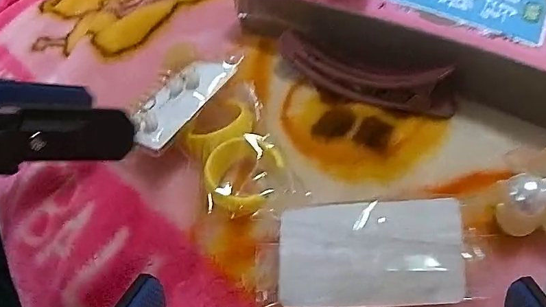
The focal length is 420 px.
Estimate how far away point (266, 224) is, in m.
0.180
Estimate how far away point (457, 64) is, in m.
0.214
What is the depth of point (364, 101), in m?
0.226
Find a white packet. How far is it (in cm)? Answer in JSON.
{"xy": [374, 256], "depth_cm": 15.3}
